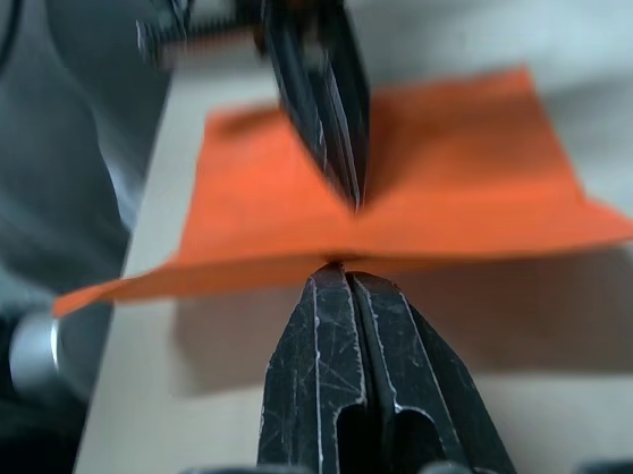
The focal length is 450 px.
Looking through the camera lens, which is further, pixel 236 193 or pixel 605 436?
pixel 236 193

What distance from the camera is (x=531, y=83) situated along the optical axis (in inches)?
7.31

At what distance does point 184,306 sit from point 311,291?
0.300 ft

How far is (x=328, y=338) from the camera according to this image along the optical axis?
67 mm

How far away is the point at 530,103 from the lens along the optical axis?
0.587ft

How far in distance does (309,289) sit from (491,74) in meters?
0.16

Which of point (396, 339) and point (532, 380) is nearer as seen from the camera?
point (396, 339)

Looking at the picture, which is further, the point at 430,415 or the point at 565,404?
the point at 565,404

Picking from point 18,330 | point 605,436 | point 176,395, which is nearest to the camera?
point 605,436

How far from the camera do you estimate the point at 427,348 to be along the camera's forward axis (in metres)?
0.07

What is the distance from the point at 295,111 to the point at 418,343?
0.332ft

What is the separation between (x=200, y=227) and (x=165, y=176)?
0.05 m

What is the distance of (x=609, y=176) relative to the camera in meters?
0.15

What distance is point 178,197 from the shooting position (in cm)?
19.0

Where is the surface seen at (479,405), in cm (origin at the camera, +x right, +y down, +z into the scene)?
(2.3, 2.3, 6.1)

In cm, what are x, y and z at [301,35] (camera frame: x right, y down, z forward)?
(-0.5, -6.8, 14.7)

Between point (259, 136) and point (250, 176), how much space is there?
0.090ft

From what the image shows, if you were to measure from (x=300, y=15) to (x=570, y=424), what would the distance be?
14.6 cm

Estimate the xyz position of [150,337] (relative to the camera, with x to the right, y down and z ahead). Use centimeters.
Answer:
(-5.7, 3.4, 15.3)

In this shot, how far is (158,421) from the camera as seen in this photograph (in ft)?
0.45

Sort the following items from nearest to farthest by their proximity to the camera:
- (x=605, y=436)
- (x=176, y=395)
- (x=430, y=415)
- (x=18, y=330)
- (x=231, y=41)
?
(x=430, y=415), (x=605, y=436), (x=176, y=395), (x=231, y=41), (x=18, y=330)

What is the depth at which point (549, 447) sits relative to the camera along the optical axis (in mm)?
113

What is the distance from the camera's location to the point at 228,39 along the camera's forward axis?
175 millimetres
